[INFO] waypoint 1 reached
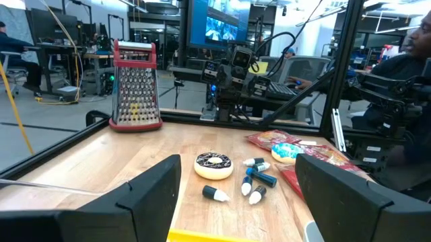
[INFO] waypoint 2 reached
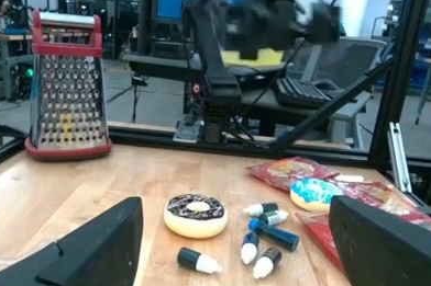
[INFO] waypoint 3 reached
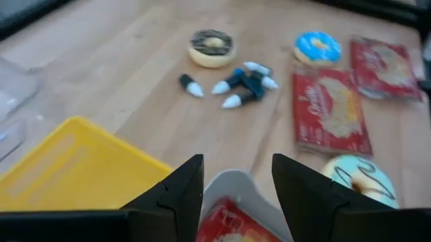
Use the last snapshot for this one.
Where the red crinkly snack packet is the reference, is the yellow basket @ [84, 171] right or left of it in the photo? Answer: left
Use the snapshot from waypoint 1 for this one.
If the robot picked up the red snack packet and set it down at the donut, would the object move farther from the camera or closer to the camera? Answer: closer
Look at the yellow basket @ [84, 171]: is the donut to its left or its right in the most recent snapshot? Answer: right
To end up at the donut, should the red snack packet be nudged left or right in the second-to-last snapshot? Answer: left
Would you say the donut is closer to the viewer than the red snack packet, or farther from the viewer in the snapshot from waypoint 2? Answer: closer
